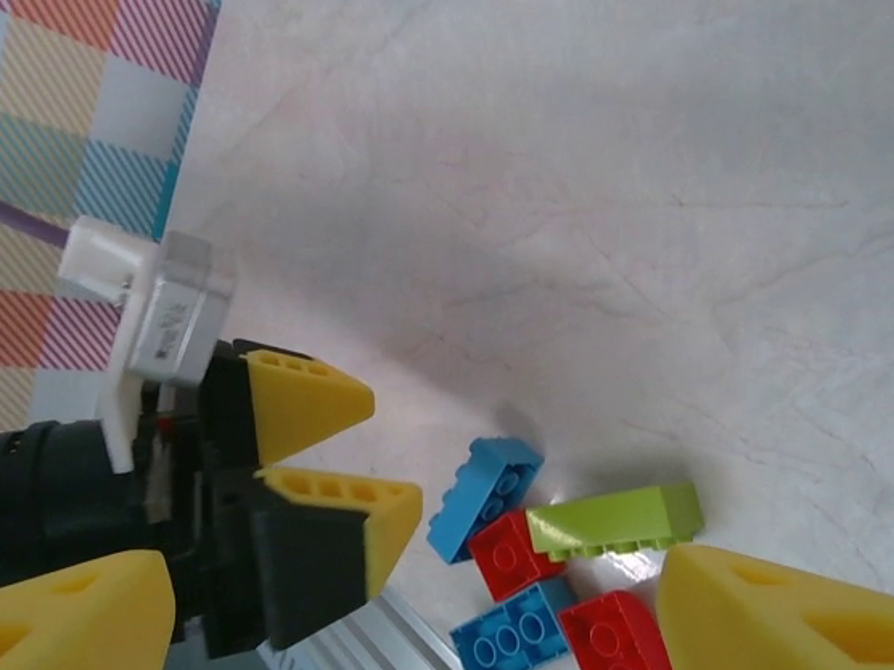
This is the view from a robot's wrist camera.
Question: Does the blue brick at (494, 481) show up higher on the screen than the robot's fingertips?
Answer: yes

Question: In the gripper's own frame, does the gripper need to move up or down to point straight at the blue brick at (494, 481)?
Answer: down

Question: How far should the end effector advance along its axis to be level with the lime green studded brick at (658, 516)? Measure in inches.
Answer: 4.6 inches

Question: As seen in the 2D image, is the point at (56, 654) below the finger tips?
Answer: yes

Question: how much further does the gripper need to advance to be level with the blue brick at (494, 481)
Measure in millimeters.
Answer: 168 millimeters

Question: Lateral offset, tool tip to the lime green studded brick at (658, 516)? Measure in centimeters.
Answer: 9.5 centimeters to the right

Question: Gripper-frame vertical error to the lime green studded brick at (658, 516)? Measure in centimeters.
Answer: 9.2 centimeters down

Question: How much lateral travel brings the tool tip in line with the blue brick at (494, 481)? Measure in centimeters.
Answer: 4.0 centimeters to the right

